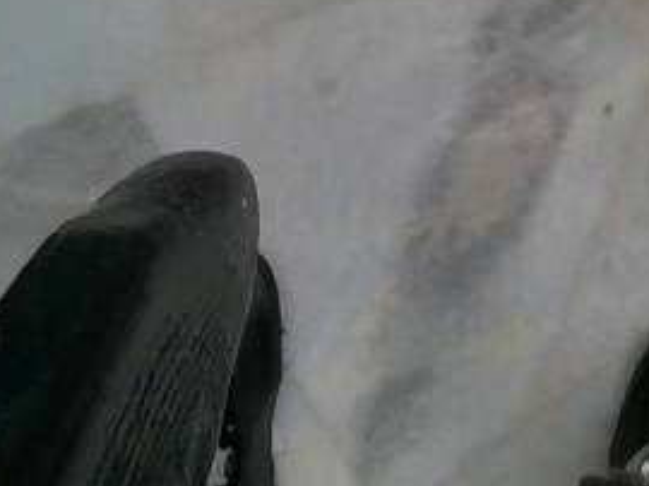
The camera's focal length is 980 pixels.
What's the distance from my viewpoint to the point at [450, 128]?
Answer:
The point at [450, 128] lies at roughly 0.656 m from the camera.
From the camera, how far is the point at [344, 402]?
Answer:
From the viewpoint of this photo, the point at [344, 402] is 0.677 m away.
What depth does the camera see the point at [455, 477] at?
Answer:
The point at [455, 477] lies at roughly 0.658 m from the camera.
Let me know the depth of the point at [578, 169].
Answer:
The z-distance from the camera to the point at [578, 169] is 0.631 m.
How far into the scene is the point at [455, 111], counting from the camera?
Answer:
In this image, the depth of the point at [455, 111] is roughly 0.656 m.
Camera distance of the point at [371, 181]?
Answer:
The point at [371, 181] lies at roughly 0.672 m from the camera.
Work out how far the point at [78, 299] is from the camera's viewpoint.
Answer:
The distance between the camera and the point at [78, 299] comes out to 0.070 m.
